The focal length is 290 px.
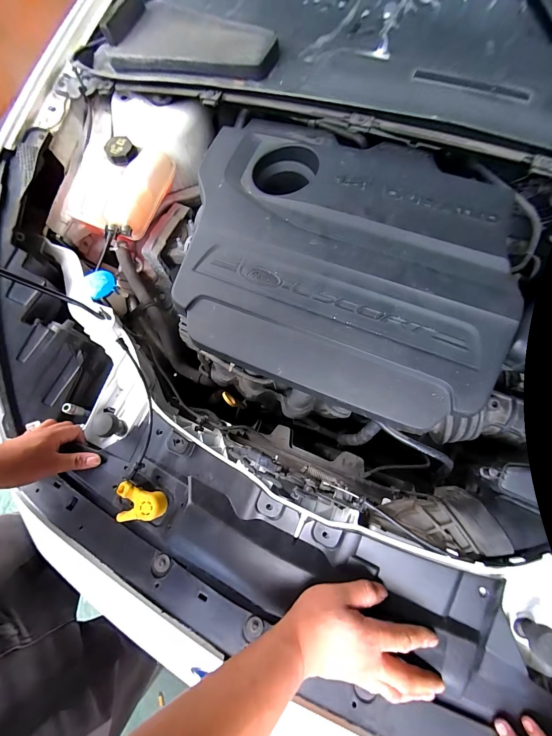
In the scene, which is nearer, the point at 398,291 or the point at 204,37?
the point at 398,291

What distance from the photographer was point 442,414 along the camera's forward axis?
38.9 cm

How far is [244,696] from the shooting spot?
0.271 metres

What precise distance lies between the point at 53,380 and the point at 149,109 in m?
0.581

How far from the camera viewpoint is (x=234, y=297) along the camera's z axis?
45.0cm

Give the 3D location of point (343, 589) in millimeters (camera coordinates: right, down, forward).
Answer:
(81, 264, 351)

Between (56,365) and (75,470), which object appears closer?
(75,470)

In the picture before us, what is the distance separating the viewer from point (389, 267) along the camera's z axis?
423 mm

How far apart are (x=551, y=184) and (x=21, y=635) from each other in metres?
1.116

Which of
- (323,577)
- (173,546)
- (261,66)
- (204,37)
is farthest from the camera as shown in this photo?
(204,37)

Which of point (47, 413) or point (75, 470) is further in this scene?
point (47, 413)

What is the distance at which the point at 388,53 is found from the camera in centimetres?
46.0

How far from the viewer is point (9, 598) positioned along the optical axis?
15.83 inches

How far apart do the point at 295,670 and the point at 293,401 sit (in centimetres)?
34.9

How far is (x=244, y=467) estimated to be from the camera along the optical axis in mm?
430

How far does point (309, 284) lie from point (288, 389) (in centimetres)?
21.8

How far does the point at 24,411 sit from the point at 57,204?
1.450 ft

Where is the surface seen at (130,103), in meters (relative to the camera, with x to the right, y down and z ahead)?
(-0.305, -0.555, 0.619)

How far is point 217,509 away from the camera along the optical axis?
0.409m

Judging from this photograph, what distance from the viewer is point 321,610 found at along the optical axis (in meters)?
0.332

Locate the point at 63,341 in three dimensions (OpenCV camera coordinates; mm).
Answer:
(-395, -50, 549)

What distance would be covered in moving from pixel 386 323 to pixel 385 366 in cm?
6.1

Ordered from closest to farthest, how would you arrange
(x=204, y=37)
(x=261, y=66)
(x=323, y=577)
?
1. (x=323, y=577)
2. (x=261, y=66)
3. (x=204, y=37)
